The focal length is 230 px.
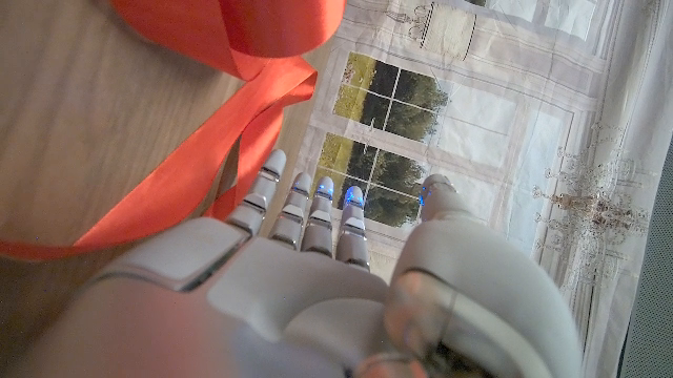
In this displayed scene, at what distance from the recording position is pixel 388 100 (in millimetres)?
553

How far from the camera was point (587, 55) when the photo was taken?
1.858ft

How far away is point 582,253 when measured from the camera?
1.787 ft

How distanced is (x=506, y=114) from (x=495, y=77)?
8.7 cm

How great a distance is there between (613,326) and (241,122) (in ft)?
2.765

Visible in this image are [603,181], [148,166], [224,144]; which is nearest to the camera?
[148,166]

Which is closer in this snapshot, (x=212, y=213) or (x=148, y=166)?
(x=148, y=166)

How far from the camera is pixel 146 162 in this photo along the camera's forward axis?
138 millimetres

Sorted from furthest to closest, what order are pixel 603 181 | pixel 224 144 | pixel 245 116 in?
pixel 603 181 → pixel 245 116 → pixel 224 144

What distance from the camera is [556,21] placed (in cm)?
56.4

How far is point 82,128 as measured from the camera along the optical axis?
10.1 cm

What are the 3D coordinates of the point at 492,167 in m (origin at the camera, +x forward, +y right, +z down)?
(0.547, 0.355, -0.064)

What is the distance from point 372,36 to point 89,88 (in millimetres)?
588

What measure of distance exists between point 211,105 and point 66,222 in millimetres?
111

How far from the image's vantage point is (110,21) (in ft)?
0.325

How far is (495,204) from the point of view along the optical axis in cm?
54.4

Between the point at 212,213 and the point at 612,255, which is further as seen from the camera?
the point at 612,255

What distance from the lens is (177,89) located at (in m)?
0.145

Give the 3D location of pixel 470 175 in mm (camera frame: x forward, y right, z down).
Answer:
(544, 302, -46)

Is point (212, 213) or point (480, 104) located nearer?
point (212, 213)

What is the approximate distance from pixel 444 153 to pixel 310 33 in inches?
19.47

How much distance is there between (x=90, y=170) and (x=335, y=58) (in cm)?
54.5

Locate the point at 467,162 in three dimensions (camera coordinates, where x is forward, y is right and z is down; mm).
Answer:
(546, 296, -76)
